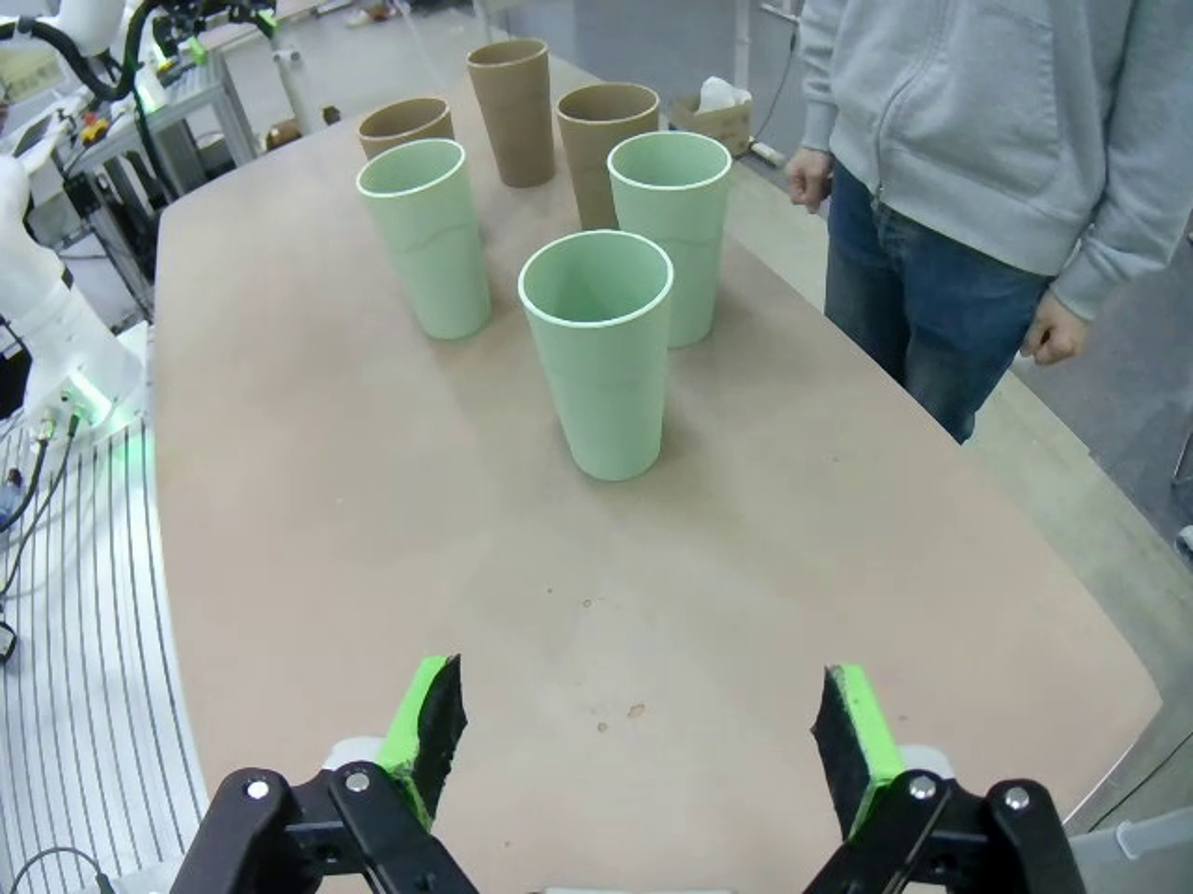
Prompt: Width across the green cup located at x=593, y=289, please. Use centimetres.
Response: Roughly 7.5 centimetres.

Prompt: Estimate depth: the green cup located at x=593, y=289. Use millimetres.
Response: Roughly 420 millimetres.

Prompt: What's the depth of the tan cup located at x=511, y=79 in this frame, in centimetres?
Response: Depth: 60.2 centimetres.

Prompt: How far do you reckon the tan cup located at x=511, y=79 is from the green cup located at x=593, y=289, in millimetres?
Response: Looks like 350 millimetres.

